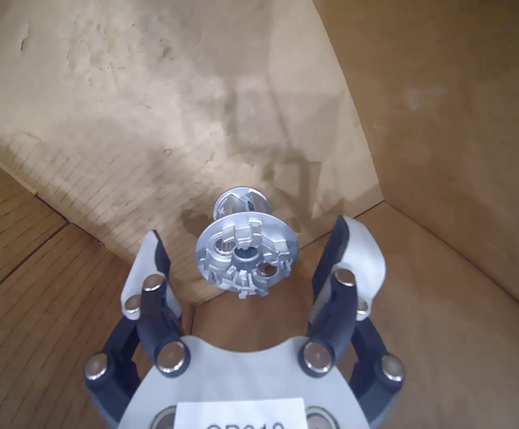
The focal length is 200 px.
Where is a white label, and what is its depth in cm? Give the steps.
Position in the image: (273, 413)
Edges: (175, 413), (305, 413)
Size in pixels = 305 − 175 = 130 px
Real size ≈ 3.7 cm
Depth = focal length × real size / size in pixels = 200 × 3.7 / 130 = 5.7 cm
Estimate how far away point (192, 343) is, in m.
0.066
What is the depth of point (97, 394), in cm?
6.3
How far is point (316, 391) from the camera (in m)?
0.058
